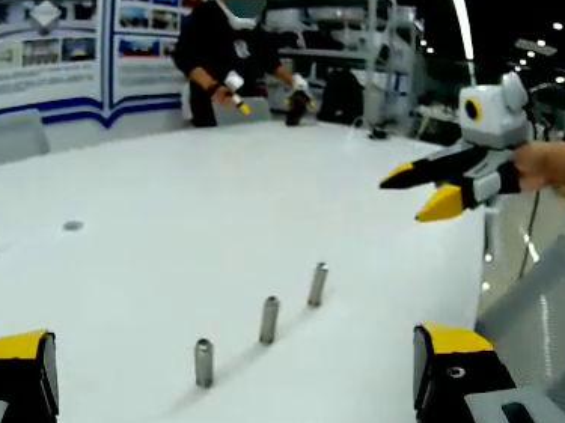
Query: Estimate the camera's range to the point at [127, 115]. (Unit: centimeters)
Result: 216 centimeters
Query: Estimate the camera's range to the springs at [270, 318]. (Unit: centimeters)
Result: 30 centimeters
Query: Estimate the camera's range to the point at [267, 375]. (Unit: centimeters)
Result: 28 centimeters
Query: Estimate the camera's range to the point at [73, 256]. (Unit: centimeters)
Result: 39 centimeters
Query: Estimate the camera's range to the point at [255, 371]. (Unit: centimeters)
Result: 28 centimeters
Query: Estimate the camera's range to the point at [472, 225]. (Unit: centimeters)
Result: 64 centimeters
